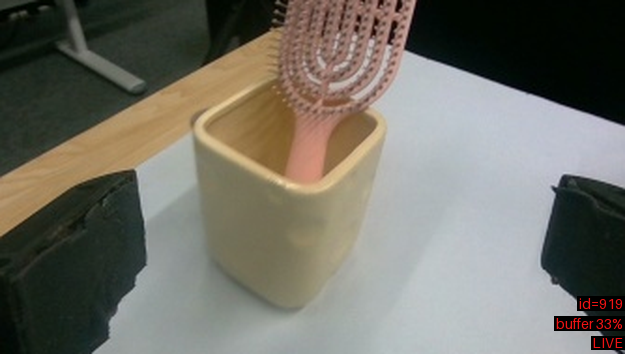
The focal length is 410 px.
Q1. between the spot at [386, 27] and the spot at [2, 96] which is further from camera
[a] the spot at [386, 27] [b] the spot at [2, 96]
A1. b

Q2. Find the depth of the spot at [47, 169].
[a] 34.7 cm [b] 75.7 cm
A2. a

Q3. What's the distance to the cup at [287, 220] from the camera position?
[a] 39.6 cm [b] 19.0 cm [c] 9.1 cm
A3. b

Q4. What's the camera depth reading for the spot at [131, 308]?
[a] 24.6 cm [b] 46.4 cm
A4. a

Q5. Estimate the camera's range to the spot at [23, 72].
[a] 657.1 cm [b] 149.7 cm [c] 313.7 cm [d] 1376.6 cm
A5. b

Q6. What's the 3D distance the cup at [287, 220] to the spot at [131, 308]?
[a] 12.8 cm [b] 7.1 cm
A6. a

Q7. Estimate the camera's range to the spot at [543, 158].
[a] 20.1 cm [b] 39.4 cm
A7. b

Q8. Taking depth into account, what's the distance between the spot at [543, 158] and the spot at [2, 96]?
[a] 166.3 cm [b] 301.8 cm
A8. a

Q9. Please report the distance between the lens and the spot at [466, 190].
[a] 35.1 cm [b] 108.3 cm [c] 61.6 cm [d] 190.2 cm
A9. a

